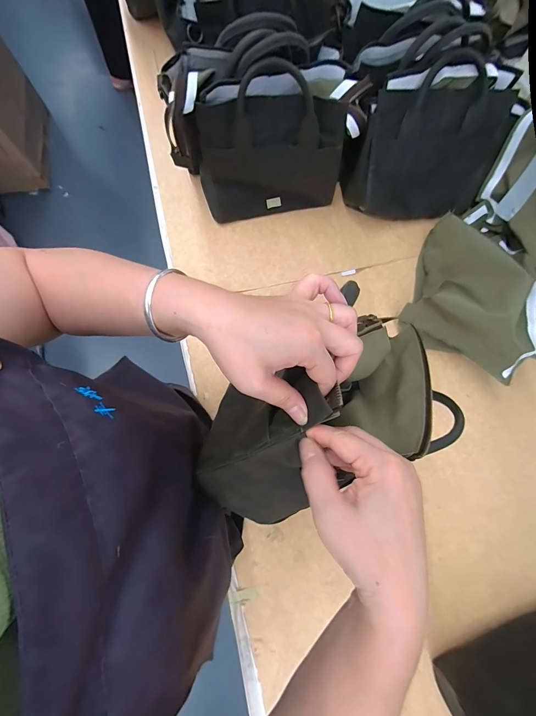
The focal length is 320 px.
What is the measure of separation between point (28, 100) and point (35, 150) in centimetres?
21.3

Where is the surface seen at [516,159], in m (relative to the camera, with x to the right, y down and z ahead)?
(0.418, -0.334, 0.537)

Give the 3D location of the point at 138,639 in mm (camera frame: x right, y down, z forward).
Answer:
(-73, 159, 181)

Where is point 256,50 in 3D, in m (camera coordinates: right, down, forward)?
(-0.015, -0.397, 0.412)

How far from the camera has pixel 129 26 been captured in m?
0.730

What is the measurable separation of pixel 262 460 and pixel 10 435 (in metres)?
0.181

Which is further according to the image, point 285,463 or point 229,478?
point 229,478

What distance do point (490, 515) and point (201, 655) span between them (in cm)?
49.5

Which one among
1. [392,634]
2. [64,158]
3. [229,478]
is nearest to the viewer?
[392,634]

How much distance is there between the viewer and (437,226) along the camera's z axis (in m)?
0.593

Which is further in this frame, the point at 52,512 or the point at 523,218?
the point at 523,218

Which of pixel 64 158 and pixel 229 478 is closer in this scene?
pixel 229 478

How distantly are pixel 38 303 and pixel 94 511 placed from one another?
175mm

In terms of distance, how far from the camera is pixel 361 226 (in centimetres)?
64.3

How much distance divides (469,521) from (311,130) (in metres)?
0.669

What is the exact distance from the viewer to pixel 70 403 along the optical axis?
228 mm

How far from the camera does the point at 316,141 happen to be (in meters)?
0.505

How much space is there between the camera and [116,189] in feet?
4.539

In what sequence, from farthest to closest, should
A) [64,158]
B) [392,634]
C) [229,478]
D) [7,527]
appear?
[64,158], [229,478], [392,634], [7,527]

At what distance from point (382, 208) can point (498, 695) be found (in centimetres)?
72.1

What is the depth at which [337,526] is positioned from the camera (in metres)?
0.194

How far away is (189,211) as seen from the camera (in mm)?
624

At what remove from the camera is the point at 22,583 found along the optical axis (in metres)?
0.142
